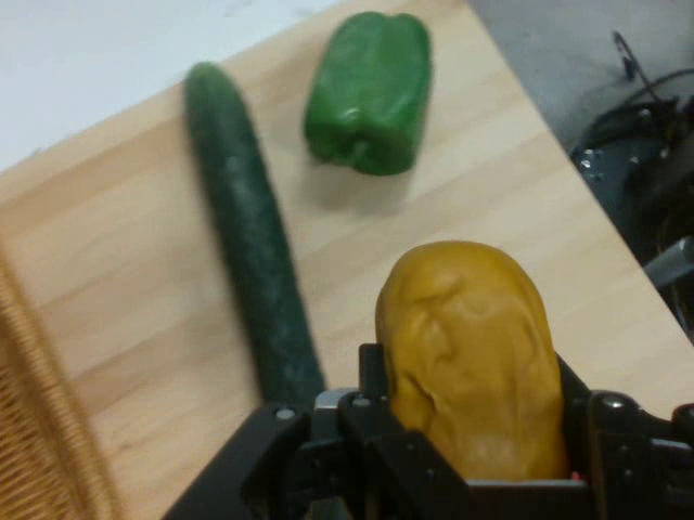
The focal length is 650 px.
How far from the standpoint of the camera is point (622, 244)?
1.248ft

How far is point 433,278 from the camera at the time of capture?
0.16 meters

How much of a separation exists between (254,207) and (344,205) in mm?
62

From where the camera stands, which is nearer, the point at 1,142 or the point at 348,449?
the point at 348,449

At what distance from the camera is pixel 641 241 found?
1.01 metres

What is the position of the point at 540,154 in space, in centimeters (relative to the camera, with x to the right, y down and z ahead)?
(11.6, -6.3, 39.6)

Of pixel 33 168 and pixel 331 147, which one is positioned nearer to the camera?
pixel 331 147

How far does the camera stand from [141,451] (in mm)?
364

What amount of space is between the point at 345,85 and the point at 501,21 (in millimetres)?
1000

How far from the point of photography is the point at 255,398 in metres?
0.37

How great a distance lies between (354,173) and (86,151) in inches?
6.57

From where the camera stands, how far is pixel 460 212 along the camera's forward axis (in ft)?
1.28

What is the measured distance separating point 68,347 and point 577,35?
3.633 feet

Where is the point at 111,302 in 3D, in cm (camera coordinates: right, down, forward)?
(-13.8, 2.6, 38.6)

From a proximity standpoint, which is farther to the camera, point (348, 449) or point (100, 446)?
point (100, 446)

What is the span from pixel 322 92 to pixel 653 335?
0.23 metres

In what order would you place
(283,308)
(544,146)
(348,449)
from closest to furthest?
(348,449)
(283,308)
(544,146)

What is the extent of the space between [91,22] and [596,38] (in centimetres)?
101.5

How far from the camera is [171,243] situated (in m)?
0.39

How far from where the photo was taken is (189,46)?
1.398 ft

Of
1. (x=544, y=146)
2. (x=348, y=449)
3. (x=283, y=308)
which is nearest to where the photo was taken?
(x=348, y=449)

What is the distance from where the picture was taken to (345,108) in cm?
33.0

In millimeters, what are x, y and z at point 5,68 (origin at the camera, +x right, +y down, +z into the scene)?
(-222, -124, 429)
